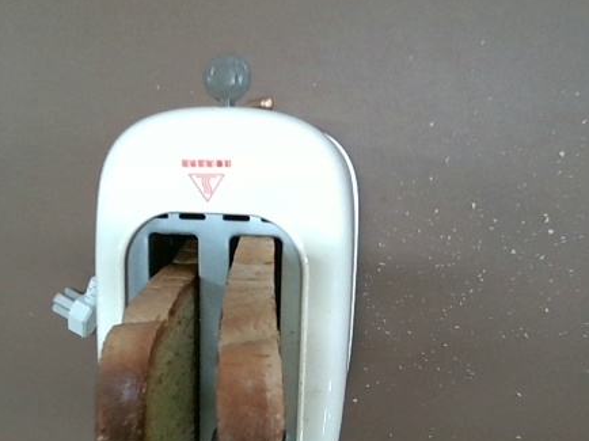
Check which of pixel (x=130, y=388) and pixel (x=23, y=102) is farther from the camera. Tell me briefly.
It's pixel (x=23, y=102).
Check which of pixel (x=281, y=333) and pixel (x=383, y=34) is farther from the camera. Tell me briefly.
It's pixel (x=383, y=34).
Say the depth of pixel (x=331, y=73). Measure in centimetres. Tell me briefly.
Depth: 39.8 cm.
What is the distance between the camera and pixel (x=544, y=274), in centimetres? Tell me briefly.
Depth: 39.3 cm.
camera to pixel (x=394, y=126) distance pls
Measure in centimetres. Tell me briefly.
Somewhere near 39.6 cm.
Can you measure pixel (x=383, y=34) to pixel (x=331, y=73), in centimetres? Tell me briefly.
Roughly 4.5 cm in a straight line.
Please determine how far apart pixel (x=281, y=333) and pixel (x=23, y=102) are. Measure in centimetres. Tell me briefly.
I'd say 31.1 cm.
